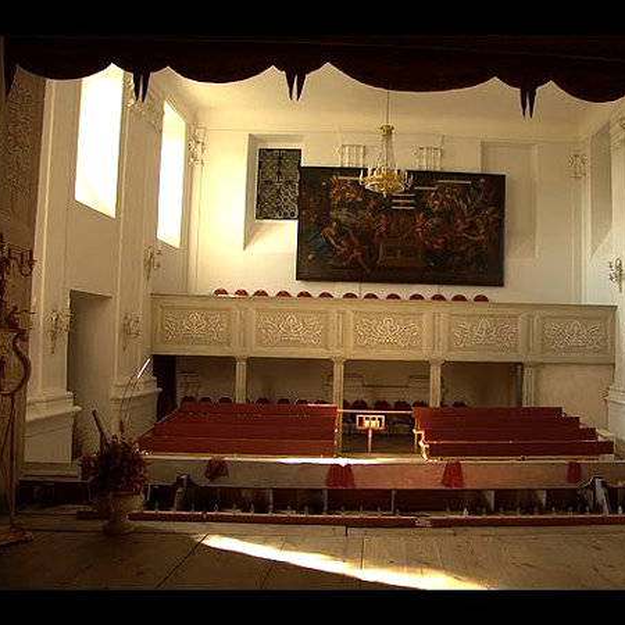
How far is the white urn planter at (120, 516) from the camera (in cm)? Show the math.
Endpoints: (123, 492), (123, 534)
Actual size ≈ 26.5 cm
Size in pixels = 534 - 492 = 42 px
Focal length ≈ 630 px
Distance from the camera = focal length · actual size / size in pixels = 630 · 26.5 / 42 = 397.5 cm
